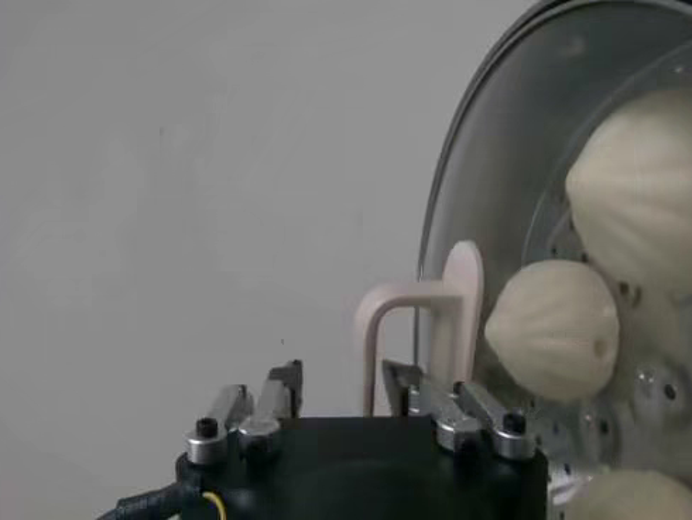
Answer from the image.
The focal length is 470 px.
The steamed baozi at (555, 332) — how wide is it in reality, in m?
0.062 metres
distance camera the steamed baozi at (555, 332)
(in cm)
23.1 centimetres
